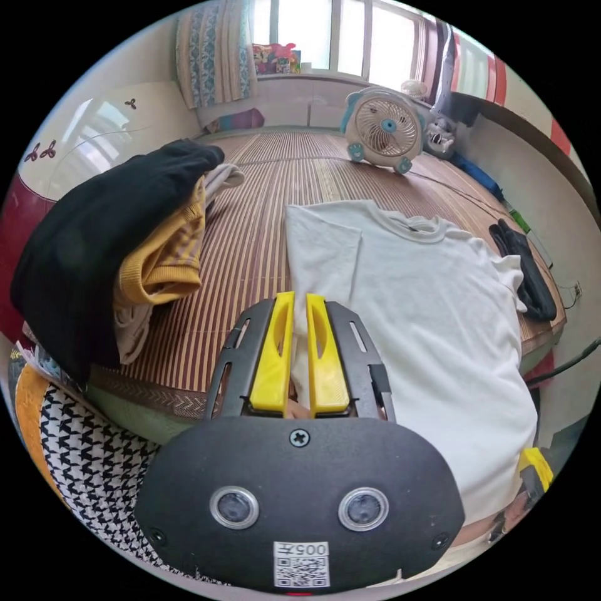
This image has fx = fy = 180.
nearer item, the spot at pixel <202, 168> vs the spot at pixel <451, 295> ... the spot at pixel <202, 168>
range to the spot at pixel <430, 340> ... 211 millimetres
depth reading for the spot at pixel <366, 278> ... 249 millimetres
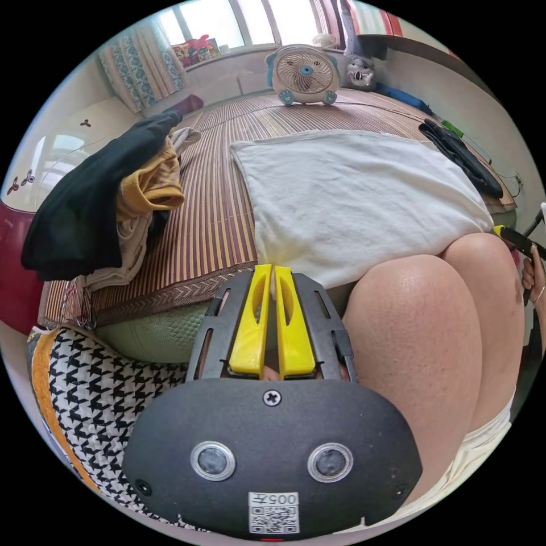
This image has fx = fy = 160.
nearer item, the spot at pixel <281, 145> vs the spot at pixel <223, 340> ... the spot at pixel <223, 340>
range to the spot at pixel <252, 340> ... 73 millimetres
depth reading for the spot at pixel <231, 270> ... 192 millimetres
